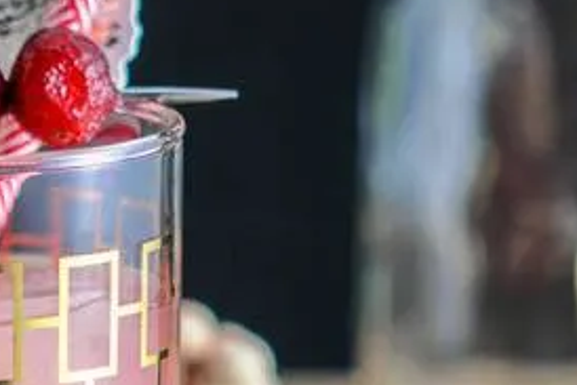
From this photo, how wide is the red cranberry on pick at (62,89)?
1.6cm.
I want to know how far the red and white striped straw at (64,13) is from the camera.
65.6cm.
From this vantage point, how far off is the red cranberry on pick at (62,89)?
63.8cm.
